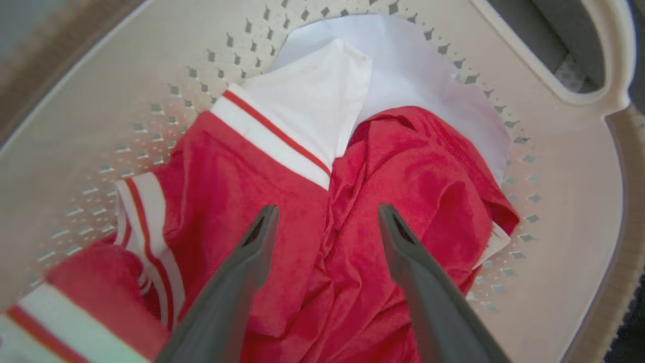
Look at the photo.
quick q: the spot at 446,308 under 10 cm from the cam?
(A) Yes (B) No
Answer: A
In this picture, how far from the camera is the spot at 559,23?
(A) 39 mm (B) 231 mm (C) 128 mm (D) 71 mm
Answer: B
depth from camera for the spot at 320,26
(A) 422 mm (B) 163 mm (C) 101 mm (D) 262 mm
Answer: B
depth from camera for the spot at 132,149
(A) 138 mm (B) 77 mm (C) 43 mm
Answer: A
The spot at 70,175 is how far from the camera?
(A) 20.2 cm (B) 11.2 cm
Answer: B
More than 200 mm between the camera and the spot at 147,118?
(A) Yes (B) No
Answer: B
